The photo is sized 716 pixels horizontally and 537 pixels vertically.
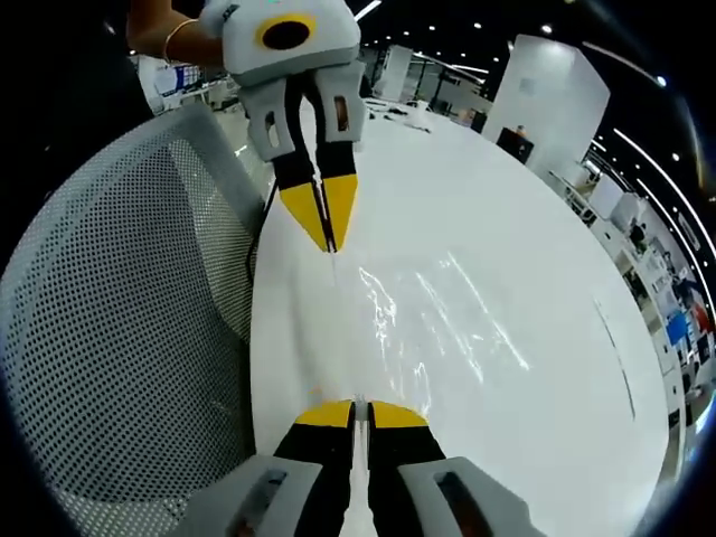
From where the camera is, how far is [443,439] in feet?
0.465

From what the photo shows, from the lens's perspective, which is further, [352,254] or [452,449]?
[352,254]

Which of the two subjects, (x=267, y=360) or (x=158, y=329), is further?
(x=267, y=360)

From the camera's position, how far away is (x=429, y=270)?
0.812 ft

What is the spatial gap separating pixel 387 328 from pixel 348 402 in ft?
0.318

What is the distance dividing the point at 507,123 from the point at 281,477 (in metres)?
3.024

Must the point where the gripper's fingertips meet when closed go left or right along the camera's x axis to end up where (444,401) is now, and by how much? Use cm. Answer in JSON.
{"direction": "right", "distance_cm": 5.6}

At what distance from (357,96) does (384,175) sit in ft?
0.912

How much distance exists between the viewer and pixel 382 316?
20.1 centimetres

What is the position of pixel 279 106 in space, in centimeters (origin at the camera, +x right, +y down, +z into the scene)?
(-5.0, -11.1, 11.0)

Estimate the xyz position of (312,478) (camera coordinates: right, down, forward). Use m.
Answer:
(-0.012, 0.050, 0.045)

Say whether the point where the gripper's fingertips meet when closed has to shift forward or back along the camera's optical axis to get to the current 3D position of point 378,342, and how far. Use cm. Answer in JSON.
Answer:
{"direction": "forward", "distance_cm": 5.7}

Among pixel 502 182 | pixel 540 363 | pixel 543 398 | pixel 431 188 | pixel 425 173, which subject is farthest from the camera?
pixel 502 182

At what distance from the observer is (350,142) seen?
12.7 cm

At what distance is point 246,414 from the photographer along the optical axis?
0.142m

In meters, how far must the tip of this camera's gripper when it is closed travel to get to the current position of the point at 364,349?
0.052

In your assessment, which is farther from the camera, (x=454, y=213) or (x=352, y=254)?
(x=454, y=213)

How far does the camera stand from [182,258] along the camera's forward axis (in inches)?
5.49

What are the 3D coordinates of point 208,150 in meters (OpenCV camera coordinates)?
(-0.149, -0.133, 0.170)

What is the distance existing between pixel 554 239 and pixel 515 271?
28.1 cm

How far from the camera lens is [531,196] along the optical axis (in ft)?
1.883

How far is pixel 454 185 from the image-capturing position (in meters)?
0.422

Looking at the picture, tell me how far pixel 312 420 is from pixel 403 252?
208mm

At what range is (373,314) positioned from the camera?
200 millimetres

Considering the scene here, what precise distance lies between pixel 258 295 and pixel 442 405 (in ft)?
0.575

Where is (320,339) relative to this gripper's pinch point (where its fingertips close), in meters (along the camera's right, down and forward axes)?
(-0.041, -0.013, 0.049)

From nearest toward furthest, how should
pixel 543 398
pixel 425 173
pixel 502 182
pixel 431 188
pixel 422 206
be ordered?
1. pixel 543 398
2. pixel 422 206
3. pixel 431 188
4. pixel 425 173
5. pixel 502 182
